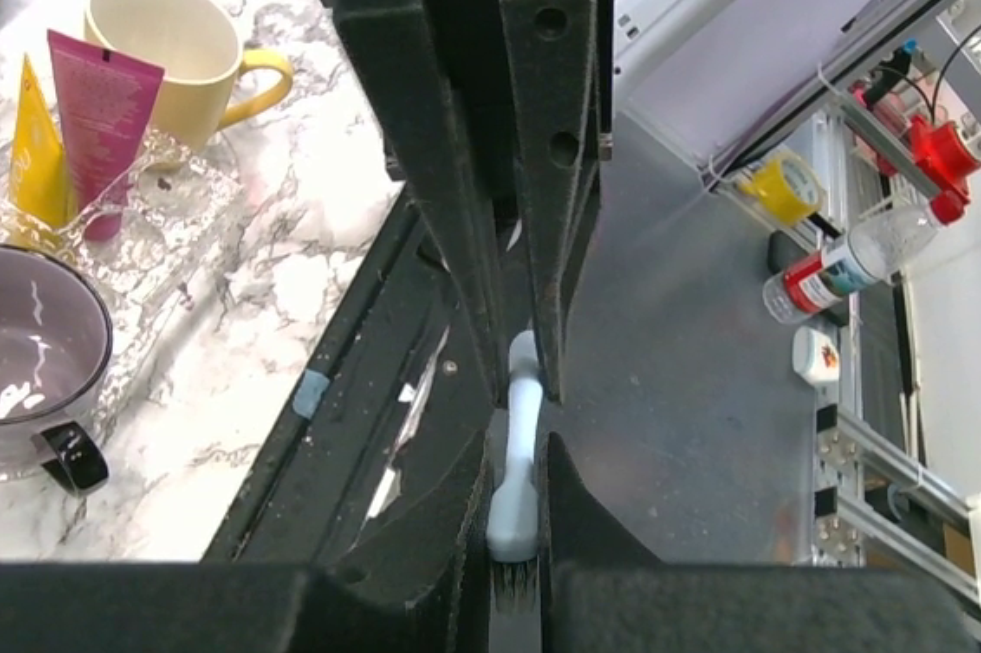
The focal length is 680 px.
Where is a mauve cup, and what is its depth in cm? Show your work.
Location: (49, 319)
Endpoints: (51, 258), (51, 475)
Size in the image = 475 - 258 = 217 px
Physical size: about 11.0 cm
Depth = focal length * physical size / size in the image = 680 * 11.0 / 217 = 34.5 cm
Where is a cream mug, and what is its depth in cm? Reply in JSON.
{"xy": [149, 16], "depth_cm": 41.6}
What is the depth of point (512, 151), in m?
0.209
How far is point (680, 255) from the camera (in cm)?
77.1
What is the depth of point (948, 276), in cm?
276.0
